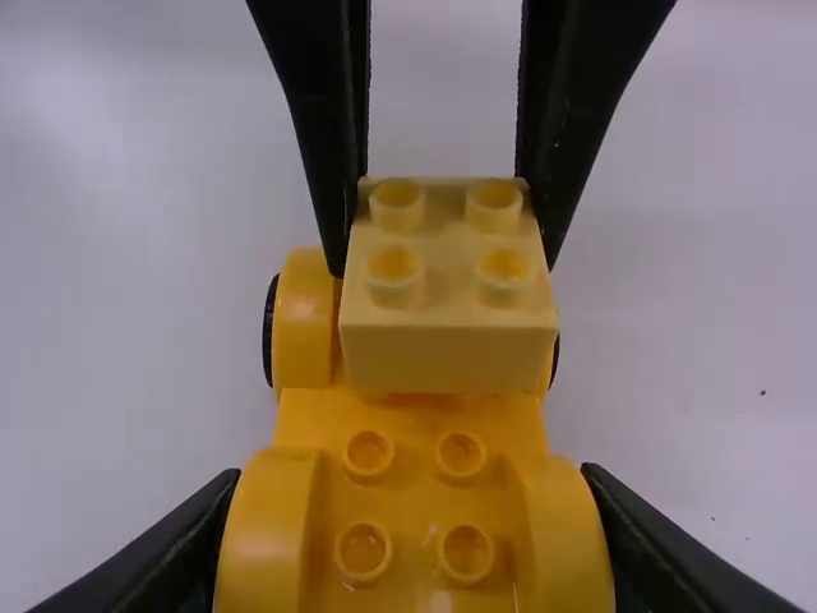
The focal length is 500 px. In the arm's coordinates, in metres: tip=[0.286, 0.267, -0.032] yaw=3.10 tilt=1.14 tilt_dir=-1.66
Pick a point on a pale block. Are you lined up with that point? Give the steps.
Pale block: pixel (447, 326)
Spot straight below the gripper: (413, 496)
Offset right in the picture ≈ 0.002 m
Offset up in the picture ≈ 0.014 m
Picture right, in the arm's axes = (cos(yaw), sin(yaw)) = (cos(3.10), sin(3.10)) = (-0.999, 0.042)
Picture up, in the arm's axes = (-sin(yaw), cos(yaw)) = (-0.042, -0.999)
Move = offset right · picture right + offset up · picture up = 0.002 · (-0.999, 0.042) + 0.014 · (-0.042, -0.999) = (-0.003, -0.014) m
Goal = tip + move = (0.286, 0.267) + (-0.003, -0.014) = (0.283, 0.253) m
Length of the move = √((-0.003)² + (-0.014)²) = 0.014 m
Lined up (within 0.02 m)? 0.014 < 0.02, so yes
